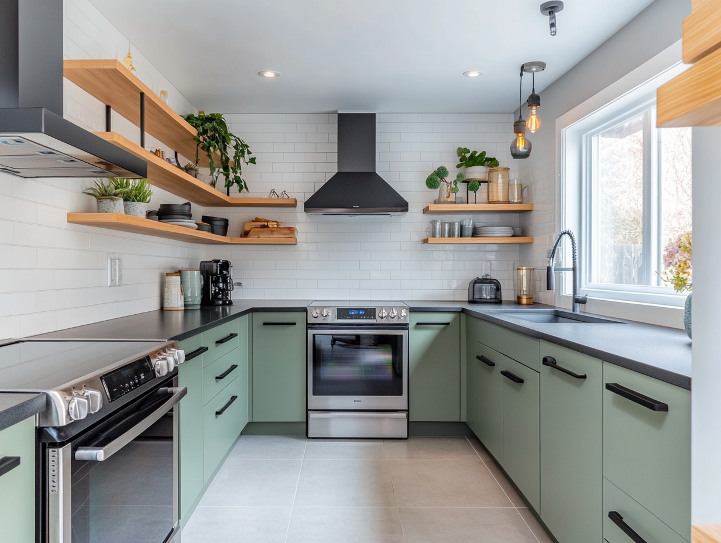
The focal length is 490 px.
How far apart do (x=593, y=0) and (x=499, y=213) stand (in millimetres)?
1945

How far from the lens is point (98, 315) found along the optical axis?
7.93 feet

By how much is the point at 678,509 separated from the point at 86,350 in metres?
1.77

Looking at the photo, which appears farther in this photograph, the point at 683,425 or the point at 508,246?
the point at 508,246

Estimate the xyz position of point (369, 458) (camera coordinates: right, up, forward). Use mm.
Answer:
(56, -1164, 3025)

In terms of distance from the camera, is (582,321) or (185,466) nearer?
(185,466)

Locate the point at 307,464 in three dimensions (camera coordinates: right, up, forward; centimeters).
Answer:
(-32, -116, 292)

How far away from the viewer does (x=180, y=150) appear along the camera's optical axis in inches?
132

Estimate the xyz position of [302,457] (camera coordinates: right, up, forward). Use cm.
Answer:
(-36, -116, 304)

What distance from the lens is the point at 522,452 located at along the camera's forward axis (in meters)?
2.34

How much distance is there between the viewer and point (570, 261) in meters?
3.29

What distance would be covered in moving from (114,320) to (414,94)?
2.54m

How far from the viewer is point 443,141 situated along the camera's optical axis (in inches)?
160

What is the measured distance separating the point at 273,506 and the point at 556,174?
8.87 ft

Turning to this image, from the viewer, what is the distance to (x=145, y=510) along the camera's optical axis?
5.27 feet

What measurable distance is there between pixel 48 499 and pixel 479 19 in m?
2.65

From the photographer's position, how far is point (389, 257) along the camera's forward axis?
13.3ft

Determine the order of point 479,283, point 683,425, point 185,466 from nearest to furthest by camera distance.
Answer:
point 683,425 → point 185,466 → point 479,283

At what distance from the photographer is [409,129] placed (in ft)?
13.3

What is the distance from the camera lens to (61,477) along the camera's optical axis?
3.71 ft

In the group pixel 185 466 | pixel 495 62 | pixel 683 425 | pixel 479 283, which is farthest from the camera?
pixel 479 283

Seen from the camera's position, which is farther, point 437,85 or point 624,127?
point 437,85

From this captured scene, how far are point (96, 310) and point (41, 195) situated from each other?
0.66 m
